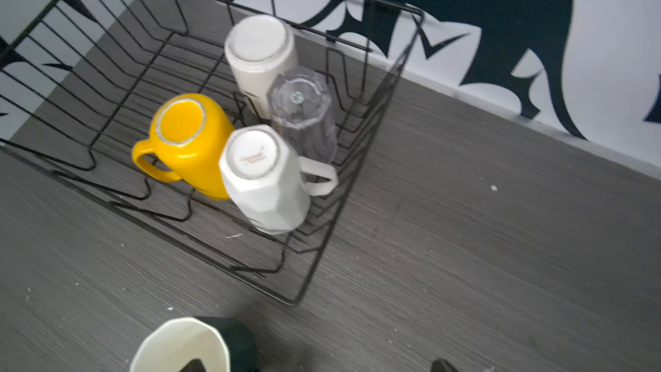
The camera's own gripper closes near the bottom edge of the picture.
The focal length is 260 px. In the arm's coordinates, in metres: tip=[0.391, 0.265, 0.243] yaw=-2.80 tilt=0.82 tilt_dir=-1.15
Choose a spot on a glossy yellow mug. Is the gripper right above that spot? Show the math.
Glossy yellow mug: pixel (191, 127)
Going straight down, the gripper lands at: (339, 339)
Error right in the image ≈ -0.134 m
Error up in the image ≈ 0.179 m
Image right, in the arm's axes = (cos(yaw), sin(yaw)) = (cos(-2.80), sin(-2.80)) = (-0.942, -0.335)
Image up, in the arm's axes = (-sin(yaw), cos(yaw)) = (0.335, -0.942)
Move = error right · image right + error up · image up = -0.134 · (-0.942, -0.335) + 0.179 · (0.335, -0.942) = (0.186, -0.124) m
New position = tip + move = (0.391, 0.265) + (0.186, -0.124) = (0.577, 0.141) m
Distance to move = √(0.186² + (-0.124)²) = 0.224 m
Lined up (within 0.02 m)? 0.224 ≥ 0.02, so no
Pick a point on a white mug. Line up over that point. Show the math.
White mug: pixel (263, 169)
Going straight down, the gripper lands at: (339, 339)
Error right in the image ≈ -0.058 m
Error up in the image ≈ 0.130 m
Image right, in the arm's axes = (cos(yaw), sin(yaw)) = (cos(-2.80), sin(-2.80)) = (-0.942, -0.335)
Image up, in the arm's axes = (-sin(yaw), cos(yaw)) = (0.335, -0.942)
Move = error right · image right + error up · image up = -0.058 · (-0.942, -0.335) + 0.130 · (0.335, -0.942) = (0.098, -0.103) m
New position = tip + move = (0.391, 0.265) + (0.098, -0.103) = (0.489, 0.162) m
Distance to move = √(0.098² + (-0.103)²) = 0.142 m
Lined up to begin with (within 0.02 m)? 0.142 ≥ 0.02, so no
